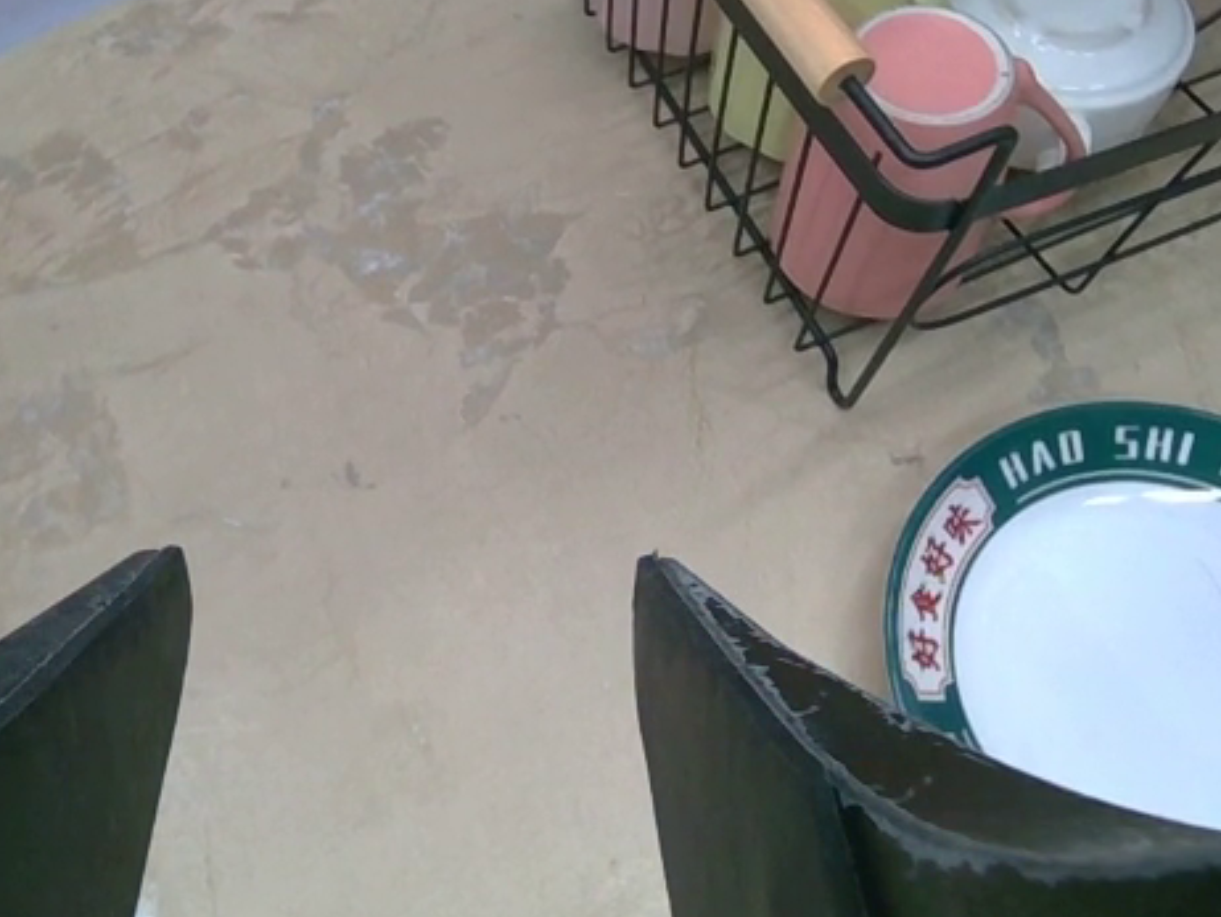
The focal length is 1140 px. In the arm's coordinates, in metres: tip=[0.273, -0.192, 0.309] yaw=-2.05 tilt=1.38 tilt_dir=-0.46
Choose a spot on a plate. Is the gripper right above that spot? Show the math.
Plate: at (1185, 630)
Where the gripper would land: (530, 884)
Offset right in the image ≈ 0.242 m
Offset up in the image ≈ 0.079 m
Image right, in the arm's axes = (cos(yaw), sin(yaw)) = (cos(-2.05), sin(-2.05)) = (-0.461, -0.887)
Image up, in the arm's axes = (-sin(yaw), cos(yaw)) = (0.887, -0.461)
Move = offset right * image right + offset up * image up = 0.242 * (-0.461, -0.887) + 0.079 * (0.887, -0.461) = (-0.041, -0.251) m
Goal = tip + move = (0.273, -0.192) + (-0.041, -0.251) = (0.232, -0.443) m
Length of the move = sqrt((-0.041)^2 + (-0.251)^2) = 0.254 m
Lined up (within 0.02 m)? 0.254 >= 0.02, so no
